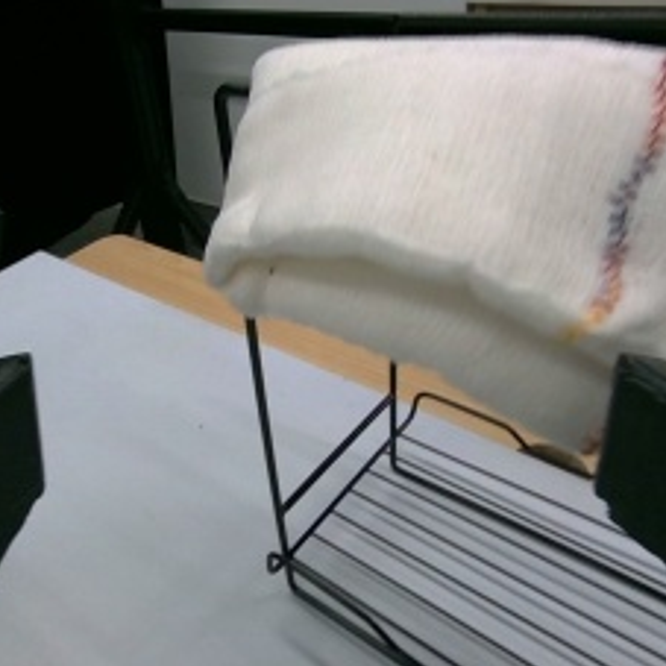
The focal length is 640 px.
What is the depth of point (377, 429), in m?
0.435
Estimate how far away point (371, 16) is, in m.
1.079
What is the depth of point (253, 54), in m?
1.598
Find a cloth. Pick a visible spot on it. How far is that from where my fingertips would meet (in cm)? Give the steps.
Where the fingertips would meet: at (310, 374), depth ~ 11.2 cm
Cloth: at (523, 206), depth ~ 12.3 cm
Ahead = object depth - fingertip depth = 12.3 - 11.2 = 1.1 cm
Right of the fingertips ~ 4.2 cm
Down from the fingertips ~ -3.2 cm
Straight-line distance = sqrt(ahead**2 + right**2 + down**2) = sqrt(1.1**2 + 4.2**2 + (-3.2)**2) = 5.4 cm
